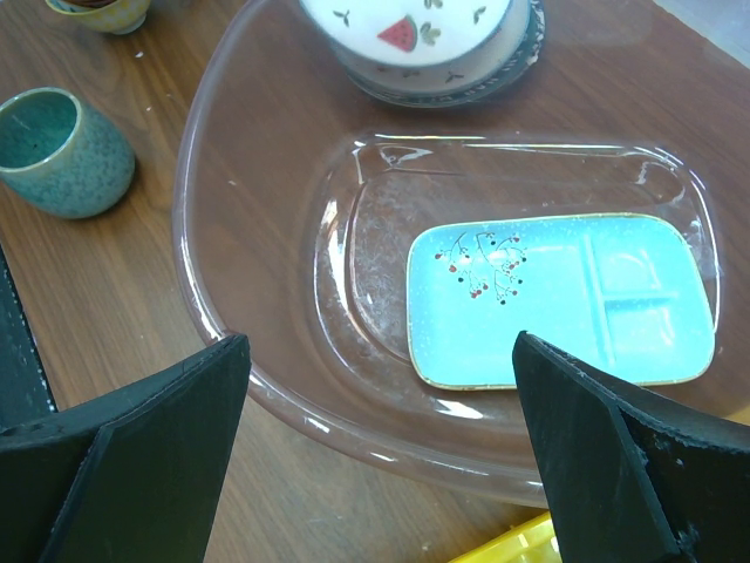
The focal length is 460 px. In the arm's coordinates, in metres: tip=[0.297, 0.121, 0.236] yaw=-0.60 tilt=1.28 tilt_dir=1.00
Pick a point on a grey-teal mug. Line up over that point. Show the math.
Grey-teal mug: at (66, 158)
Where the gripper would land: (412, 423)
Error right in the image ~ -0.282 m
Error up in the image ~ 0.208 m
Image right, in the arm's axes = (cos(yaw), sin(yaw)) = (cos(-0.60), sin(-0.60)) = (0.825, -0.565)
Image up, in the arm's axes = (-sin(yaw), cos(yaw)) = (0.565, 0.825)
Move = error right * image right + error up * image up = -0.282 * (0.825, -0.565) + 0.208 * (0.565, 0.825) = (-0.115, 0.331) m
Target = tip + move = (0.297, 0.121) + (-0.115, 0.331) = (0.182, 0.452) m
Length of the move = sqrt((-0.115)**2 + 0.331**2) = 0.350 m
Lined up before the move (within 0.02 m)? 0.350 >= 0.02, so no
